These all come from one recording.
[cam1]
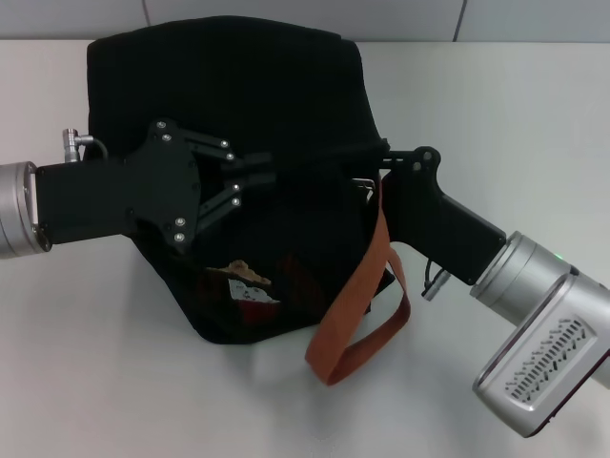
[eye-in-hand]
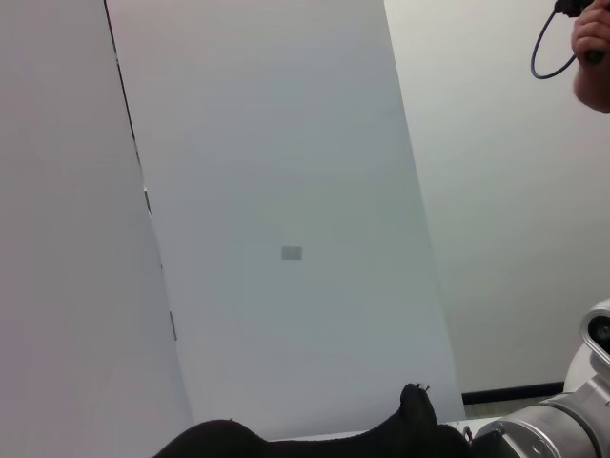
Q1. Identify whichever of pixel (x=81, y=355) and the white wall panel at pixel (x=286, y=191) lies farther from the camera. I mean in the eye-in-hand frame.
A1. The white wall panel at pixel (x=286, y=191)

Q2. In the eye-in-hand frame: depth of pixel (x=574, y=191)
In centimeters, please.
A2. Roughly 175.9 centimetres

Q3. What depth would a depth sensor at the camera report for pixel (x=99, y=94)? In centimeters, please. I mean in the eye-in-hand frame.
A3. Roughly 81.0 centimetres

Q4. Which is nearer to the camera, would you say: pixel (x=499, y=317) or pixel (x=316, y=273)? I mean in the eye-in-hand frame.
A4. Pixel (x=316, y=273)

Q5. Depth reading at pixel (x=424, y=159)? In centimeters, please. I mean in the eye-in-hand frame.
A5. Roughly 180.4 centimetres

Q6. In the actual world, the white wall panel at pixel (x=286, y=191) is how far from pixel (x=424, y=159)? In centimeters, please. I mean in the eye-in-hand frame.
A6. Roughly 104.6 centimetres

